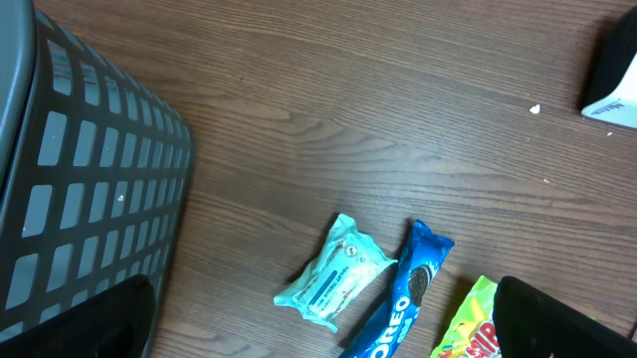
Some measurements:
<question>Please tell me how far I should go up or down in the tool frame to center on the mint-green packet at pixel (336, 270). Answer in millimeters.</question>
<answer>171 mm down</answer>
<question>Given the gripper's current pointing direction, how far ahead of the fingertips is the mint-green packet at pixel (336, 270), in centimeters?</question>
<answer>Approx. 20.1 cm</answer>
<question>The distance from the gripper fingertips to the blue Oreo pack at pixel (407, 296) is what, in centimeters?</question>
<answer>Approx. 27.7 cm</answer>
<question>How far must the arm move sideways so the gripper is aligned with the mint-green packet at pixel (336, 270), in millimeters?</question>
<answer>19 mm right</answer>
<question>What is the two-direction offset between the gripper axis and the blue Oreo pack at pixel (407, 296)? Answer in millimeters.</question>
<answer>93 mm right / 188 mm down</answer>
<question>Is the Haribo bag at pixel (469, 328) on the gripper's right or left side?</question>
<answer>Right</answer>
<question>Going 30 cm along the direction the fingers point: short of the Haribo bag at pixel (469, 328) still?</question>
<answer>No</answer>
